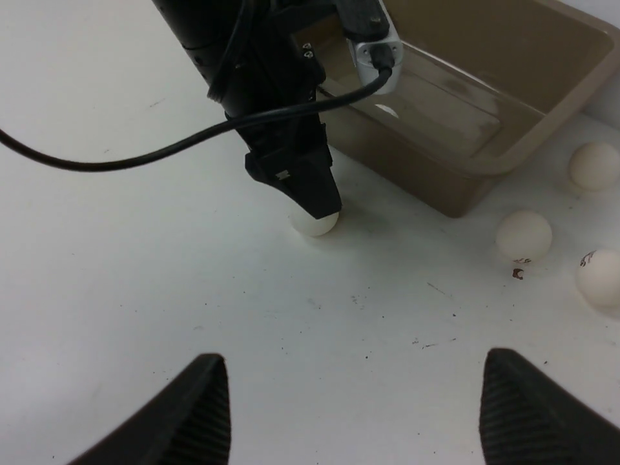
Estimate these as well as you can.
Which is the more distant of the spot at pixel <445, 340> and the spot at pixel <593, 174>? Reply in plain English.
Out of the spot at pixel <445, 340> and the spot at pixel <593, 174>, the one further from the camera is the spot at pixel <593, 174>.
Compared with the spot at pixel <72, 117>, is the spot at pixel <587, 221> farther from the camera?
nope
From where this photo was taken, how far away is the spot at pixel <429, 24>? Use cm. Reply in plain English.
The camera is separated from the spot at pixel <429, 24> by 59.0 cm.
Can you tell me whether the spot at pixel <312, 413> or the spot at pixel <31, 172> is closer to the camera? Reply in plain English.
Looking at the spot at pixel <312, 413> and the spot at pixel <31, 172>, what sits nearer the lens is the spot at pixel <312, 413>.
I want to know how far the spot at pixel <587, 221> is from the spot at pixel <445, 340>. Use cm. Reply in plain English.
In the real scene, the spot at pixel <587, 221> and the spot at pixel <445, 340> are separated by 16.9 cm, point to point.
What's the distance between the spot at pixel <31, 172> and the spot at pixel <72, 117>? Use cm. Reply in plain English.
As the crow flies, the spot at pixel <31, 172> to the spot at pixel <72, 117> is 7.1 cm.
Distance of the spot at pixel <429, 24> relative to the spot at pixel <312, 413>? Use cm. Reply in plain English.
The spot at pixel <429, 24> lies at a distance from the spot at pixel <312, 413> of about 40.7 cm.
